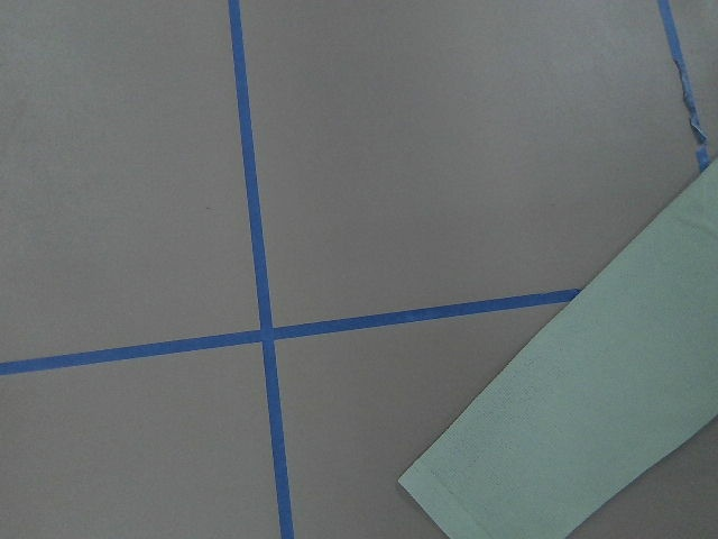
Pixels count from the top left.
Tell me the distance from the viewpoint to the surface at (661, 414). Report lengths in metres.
approx. 0.428 m
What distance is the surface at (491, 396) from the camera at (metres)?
approx. 0.427 m
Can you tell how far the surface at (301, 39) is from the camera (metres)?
approx. 0.472 m
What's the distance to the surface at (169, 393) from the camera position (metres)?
approx. 0.422 m
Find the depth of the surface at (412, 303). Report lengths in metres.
approx. 0.438 m
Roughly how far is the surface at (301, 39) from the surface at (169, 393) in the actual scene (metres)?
approx. 0.328 m
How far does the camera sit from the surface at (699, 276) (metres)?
approx. 0.447 m
